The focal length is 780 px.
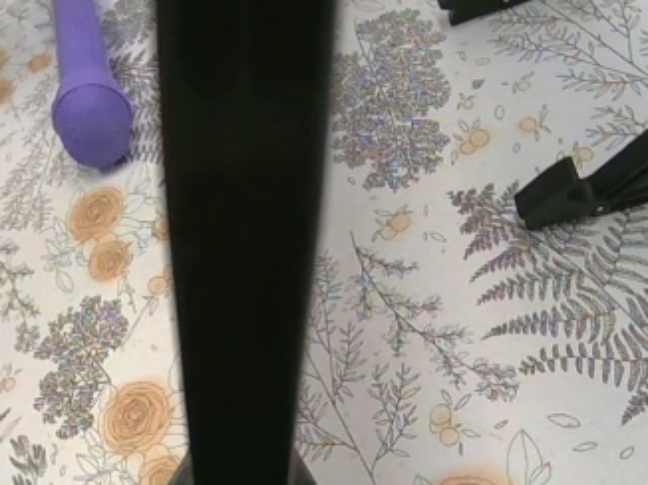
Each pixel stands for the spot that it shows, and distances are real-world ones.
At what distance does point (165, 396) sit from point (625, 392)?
21.0 centimetres

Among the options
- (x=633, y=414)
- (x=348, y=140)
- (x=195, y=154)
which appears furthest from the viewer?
(x=348, y=140)

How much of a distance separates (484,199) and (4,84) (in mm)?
382

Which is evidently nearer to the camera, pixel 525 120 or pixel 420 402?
pixel 420 402

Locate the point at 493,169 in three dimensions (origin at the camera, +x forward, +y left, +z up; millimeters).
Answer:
(396, -82, 34)

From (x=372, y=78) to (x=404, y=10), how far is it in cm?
5.2

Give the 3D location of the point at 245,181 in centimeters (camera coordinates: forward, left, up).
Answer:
(4.8, 0.5, 0.4)

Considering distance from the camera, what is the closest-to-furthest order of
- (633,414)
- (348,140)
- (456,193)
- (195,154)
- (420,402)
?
(195,154) → (633,414) → (420,402) → (456,193) → (348,140)

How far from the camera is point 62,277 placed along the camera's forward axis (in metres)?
0.451

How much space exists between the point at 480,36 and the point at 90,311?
26.2 centimetres

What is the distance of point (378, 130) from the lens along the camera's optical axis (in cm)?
43.5

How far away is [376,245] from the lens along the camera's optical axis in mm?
393

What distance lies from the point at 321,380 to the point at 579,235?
0.434 ft

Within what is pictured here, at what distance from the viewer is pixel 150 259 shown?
0.437 meters

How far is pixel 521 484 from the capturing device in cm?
30.6

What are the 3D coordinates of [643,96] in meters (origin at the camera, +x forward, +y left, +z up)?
(0.393, -0.150, 0.067)

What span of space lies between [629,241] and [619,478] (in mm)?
107

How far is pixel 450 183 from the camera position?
400 mm

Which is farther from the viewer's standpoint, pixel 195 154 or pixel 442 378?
pixel 442 378

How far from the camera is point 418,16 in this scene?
1.554ft

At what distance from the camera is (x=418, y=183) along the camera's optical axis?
407mm

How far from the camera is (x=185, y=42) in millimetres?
44

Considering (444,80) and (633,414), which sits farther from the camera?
(444,80)
